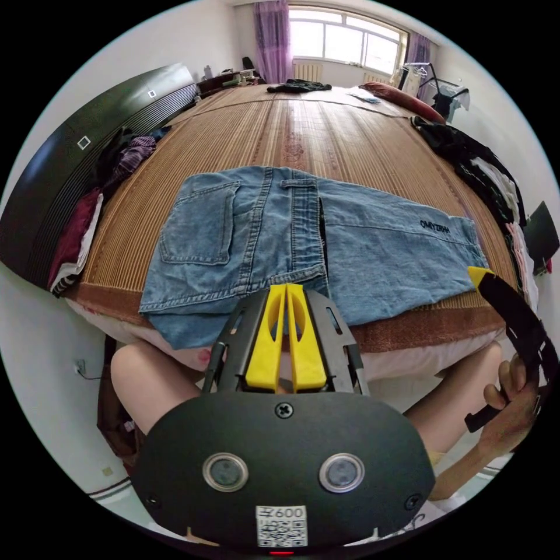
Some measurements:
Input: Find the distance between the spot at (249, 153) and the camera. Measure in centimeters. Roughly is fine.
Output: 61
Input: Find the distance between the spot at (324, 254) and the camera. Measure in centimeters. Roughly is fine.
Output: 41
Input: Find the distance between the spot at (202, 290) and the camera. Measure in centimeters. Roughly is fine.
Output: 38
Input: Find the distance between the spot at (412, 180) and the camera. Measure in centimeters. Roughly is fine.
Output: 53
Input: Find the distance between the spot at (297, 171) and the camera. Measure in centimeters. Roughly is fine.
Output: 43
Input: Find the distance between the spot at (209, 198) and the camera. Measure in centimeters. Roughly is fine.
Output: 44
